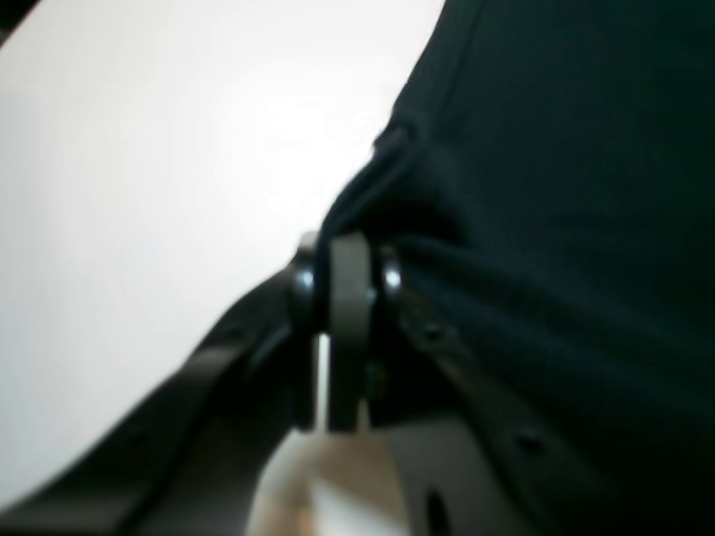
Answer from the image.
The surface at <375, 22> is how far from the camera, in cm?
26.6 centimeters
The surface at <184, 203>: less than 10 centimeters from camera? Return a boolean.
False
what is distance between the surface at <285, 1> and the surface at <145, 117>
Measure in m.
0.107 meters
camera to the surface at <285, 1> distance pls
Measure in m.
0.279 meters
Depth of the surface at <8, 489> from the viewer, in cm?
17.2 centimeters
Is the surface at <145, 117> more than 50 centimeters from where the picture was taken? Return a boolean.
False
